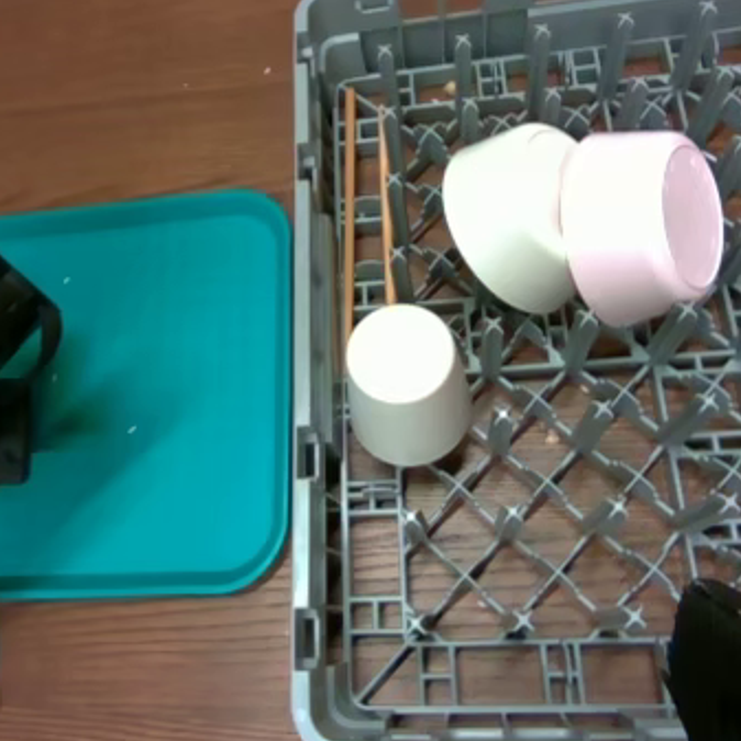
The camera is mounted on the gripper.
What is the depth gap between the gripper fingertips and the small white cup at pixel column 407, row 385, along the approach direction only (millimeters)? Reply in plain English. Estimated 251 millimetres.
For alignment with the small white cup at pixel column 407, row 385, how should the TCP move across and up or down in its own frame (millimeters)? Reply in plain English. It's 38 millimetres right and 94 millimetres down in the gripper's frame.
